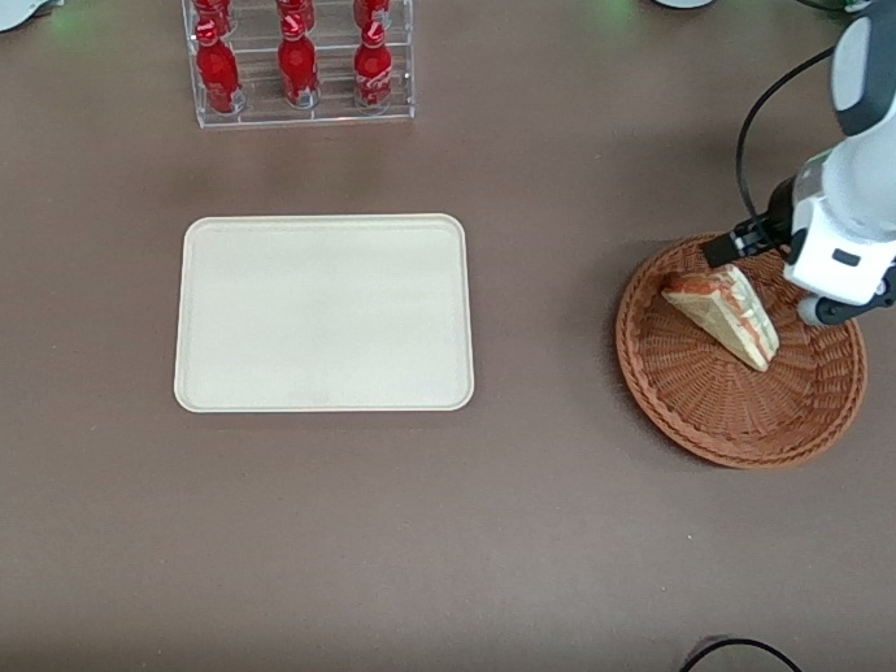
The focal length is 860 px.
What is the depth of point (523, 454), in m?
1.03
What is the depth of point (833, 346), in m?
1.04
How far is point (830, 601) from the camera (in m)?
0.96
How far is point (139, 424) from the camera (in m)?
1.07
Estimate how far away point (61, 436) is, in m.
1.07
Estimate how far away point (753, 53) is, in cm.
123.2
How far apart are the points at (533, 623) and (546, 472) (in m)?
0.17
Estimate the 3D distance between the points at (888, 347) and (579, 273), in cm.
38.3
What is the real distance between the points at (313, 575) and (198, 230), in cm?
46.3
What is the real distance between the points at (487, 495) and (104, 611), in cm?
46.6
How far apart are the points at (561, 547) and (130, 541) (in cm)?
50.5
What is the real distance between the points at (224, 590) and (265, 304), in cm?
34.8
